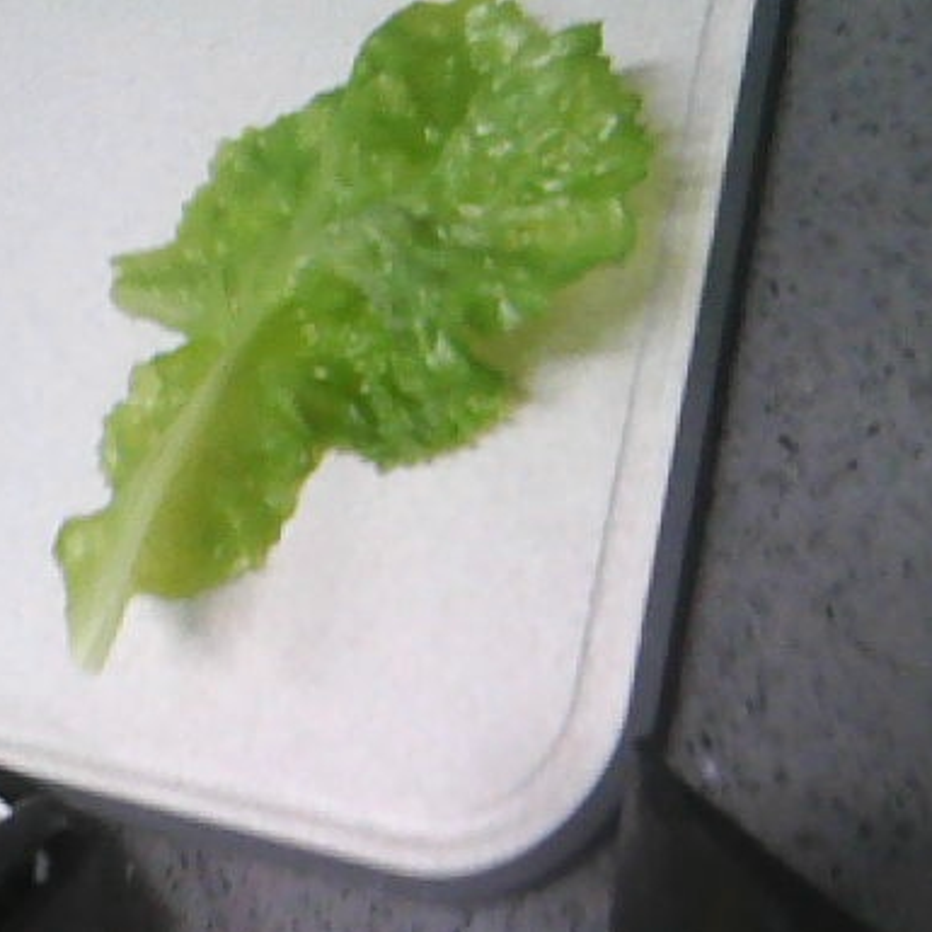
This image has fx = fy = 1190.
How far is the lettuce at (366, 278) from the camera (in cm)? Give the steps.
Physical size: about 13.8 cm
Opposite edges: (107, 474), (623, 85)
Size in pixels = sqrt((623 - 107)^2 + (474 - 85)^2) = 646 px
Distance = focal length * physical size / size in pixels = 1190 * 13.8 / 646 = 25.4 cm
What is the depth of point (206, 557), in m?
0.264
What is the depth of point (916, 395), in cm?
22.4
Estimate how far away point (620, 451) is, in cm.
23.8
